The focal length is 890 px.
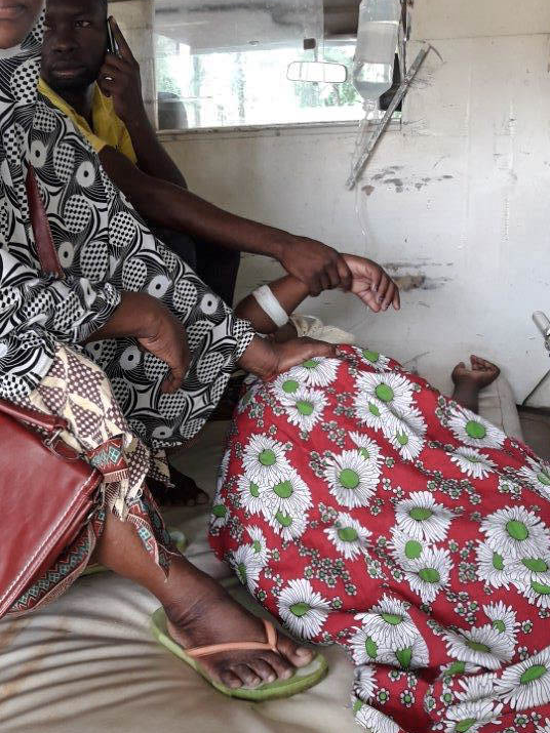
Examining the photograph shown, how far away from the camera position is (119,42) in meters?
2.47

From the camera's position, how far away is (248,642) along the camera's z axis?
1472 mm

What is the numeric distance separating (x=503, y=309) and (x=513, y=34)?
2.98 ft

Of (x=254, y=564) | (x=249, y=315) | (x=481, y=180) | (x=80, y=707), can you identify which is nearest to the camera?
(x=80, y=707)

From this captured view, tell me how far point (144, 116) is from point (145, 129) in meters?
0.04

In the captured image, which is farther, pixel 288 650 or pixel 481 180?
pixel 481 180

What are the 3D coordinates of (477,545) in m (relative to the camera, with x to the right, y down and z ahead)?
(0.33, 0.29, 1.45)

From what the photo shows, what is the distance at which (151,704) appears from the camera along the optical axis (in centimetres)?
137

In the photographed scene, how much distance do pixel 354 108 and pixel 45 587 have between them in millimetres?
2117

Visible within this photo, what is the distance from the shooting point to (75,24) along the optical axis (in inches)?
88.1

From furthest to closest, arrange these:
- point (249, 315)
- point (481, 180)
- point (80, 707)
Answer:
1. point (481, 180)
2. point (249, 315)
3. point (80, 707)

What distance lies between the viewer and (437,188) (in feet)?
10.1

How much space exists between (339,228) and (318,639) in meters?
1.89

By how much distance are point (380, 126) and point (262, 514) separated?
5.93 ft

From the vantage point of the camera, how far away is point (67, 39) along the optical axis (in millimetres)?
2230

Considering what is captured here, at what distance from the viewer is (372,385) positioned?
1718 mm

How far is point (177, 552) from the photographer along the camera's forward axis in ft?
5.19

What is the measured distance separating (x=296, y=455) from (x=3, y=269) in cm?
62

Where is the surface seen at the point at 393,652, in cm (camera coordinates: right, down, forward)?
(19, 45, 139)

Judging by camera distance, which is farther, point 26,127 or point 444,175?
point 444,175

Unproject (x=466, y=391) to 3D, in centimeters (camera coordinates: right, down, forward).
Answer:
(64, 8, 297)

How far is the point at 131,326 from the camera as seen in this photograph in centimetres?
153
